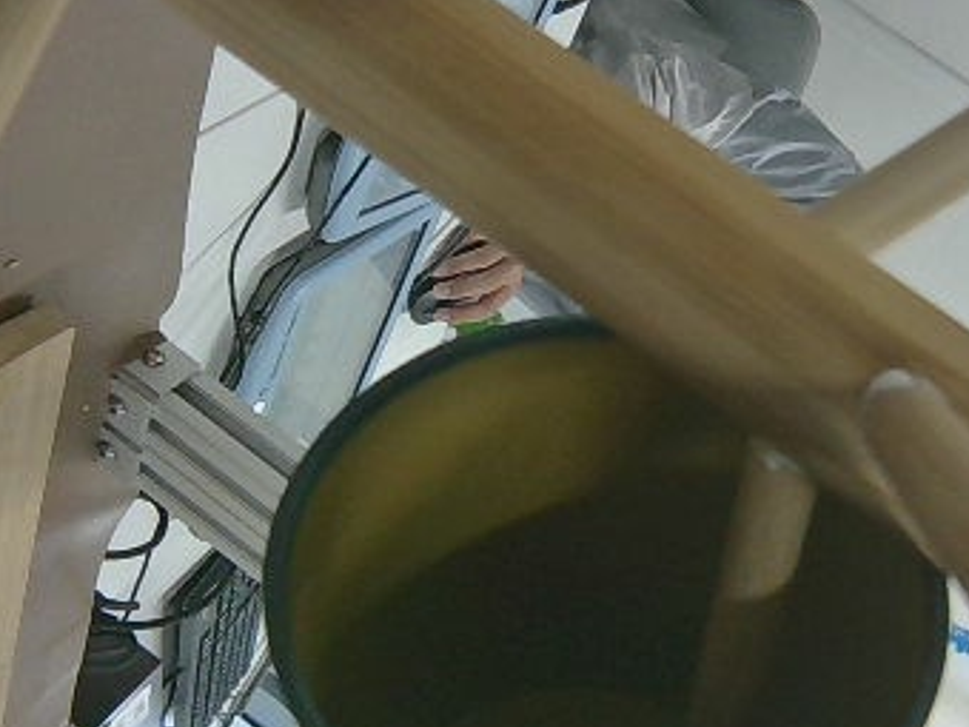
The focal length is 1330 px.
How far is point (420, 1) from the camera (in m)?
0.155
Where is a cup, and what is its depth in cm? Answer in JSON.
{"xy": [497, 545], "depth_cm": 20.0}
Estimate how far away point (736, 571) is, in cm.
16.8
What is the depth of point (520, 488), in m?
0.195
